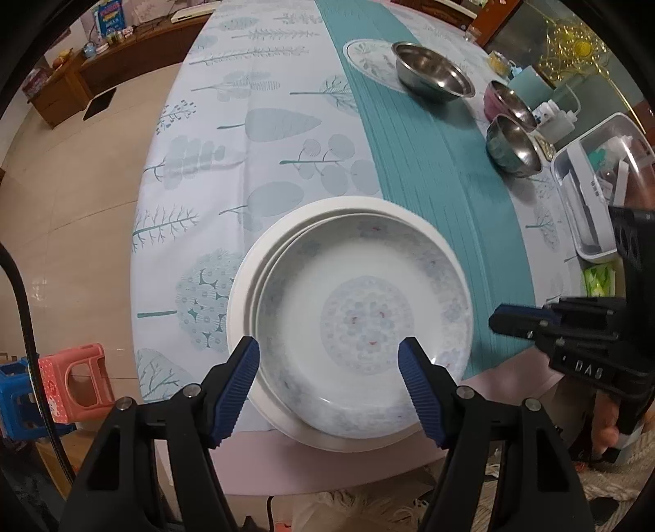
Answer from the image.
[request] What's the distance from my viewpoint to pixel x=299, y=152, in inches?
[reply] Roughly 10 in from the viewpoint.
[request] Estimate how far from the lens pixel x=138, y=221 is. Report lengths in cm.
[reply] About 20 cm from the camera.
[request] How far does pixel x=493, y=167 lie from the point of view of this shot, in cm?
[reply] Estimated at 30 cm.
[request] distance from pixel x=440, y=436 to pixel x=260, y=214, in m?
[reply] Around 0.22 m.
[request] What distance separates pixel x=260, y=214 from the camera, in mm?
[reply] Looks like 221 mm.
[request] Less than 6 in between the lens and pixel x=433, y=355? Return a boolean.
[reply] False
